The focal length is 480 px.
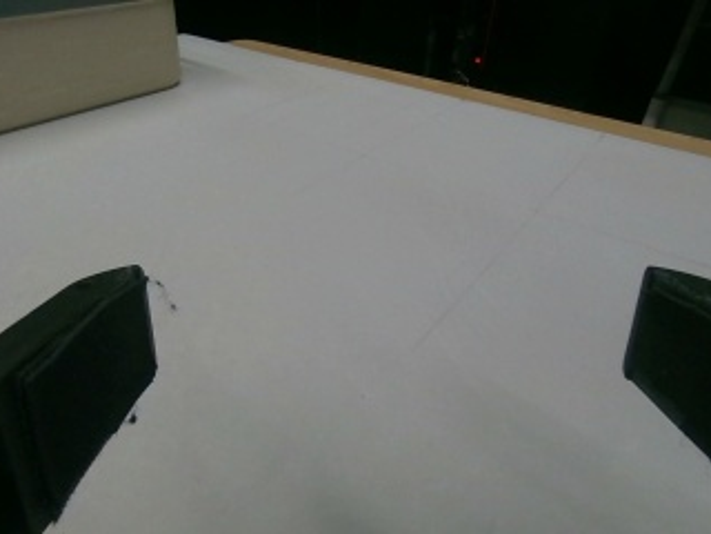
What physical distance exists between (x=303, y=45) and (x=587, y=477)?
1.485 meters

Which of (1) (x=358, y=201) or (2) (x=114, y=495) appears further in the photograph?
(1) (x=358, y=201)

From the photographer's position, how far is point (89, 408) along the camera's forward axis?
0.069 metres

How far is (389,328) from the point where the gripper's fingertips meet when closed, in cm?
8.8

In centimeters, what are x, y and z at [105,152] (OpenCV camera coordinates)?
(-17.0, -7.8, 32.5)

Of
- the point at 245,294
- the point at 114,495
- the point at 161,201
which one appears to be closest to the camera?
the point at 114,495

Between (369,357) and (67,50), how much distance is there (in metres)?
0.338

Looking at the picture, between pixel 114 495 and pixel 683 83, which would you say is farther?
pixel 683 83

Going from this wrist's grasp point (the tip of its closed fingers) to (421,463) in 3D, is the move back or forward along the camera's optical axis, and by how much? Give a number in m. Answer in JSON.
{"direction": "forward", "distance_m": 0.039}

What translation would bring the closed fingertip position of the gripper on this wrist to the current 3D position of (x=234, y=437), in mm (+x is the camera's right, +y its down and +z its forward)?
(-46, 49, 44)

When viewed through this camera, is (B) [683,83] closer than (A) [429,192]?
No

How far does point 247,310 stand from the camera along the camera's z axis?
205mm

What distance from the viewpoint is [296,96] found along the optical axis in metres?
0.428

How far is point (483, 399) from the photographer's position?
17.2 centimetres

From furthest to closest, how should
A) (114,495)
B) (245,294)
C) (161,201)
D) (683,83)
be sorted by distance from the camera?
1. (683,83)
2. (161,201)
3. (245,294)
4. (114,495)

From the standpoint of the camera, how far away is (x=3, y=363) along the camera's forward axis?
0.057 m

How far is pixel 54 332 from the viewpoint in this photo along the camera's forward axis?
6.4 centimetres

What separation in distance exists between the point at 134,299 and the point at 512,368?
0.145 meters

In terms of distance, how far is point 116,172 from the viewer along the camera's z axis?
30.2cm

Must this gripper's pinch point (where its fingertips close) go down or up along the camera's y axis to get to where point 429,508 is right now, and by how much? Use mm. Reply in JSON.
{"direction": "down", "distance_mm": 64}

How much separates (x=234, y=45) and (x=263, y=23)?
95.4cm

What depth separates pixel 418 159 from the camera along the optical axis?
1.077 ft

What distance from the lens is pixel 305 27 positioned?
139.6cm

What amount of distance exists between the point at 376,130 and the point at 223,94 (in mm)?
153

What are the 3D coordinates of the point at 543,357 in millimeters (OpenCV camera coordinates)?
(73, 35, 189)

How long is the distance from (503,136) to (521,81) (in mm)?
1519

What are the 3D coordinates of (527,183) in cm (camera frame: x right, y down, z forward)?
(10.8, -5.2, 30.4)
